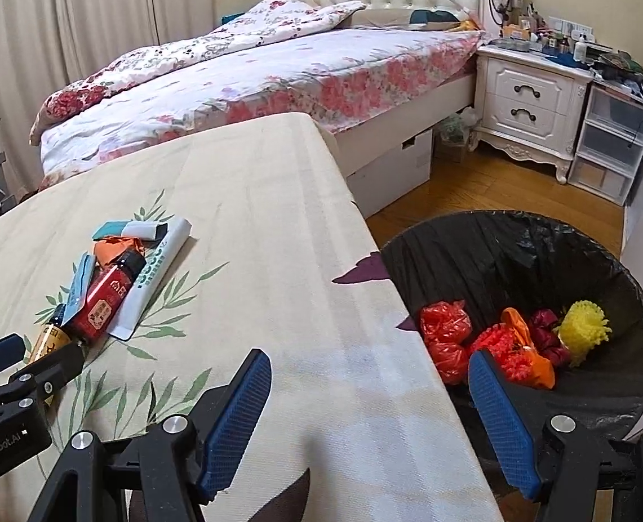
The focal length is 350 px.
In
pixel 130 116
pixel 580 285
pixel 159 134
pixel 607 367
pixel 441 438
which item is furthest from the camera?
pixel 130 116

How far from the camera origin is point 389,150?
1132mm

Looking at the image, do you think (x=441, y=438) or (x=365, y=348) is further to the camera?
(x=365, y=348)

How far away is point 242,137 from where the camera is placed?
1.229 feet

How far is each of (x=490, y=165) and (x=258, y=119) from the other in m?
1.389

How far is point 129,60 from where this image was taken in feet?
4.719

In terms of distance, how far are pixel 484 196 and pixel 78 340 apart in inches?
55.77

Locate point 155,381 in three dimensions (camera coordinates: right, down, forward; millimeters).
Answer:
(-87, 60, 157)

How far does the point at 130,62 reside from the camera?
142.5 centimetres

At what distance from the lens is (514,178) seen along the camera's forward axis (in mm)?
1372

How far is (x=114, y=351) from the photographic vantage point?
6.86 inches

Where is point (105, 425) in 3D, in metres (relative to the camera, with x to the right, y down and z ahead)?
(-0.115, 0.083, 0.140)

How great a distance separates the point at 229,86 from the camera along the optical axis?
695mm

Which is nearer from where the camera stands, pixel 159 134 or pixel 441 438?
pixel 441 438

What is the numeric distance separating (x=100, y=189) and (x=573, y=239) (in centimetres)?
53.1

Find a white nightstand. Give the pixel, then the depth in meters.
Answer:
[531,101], 1.211 meters

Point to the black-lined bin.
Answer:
(612,264)

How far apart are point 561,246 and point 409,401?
27.8cm

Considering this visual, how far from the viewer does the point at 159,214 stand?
27.8 cm
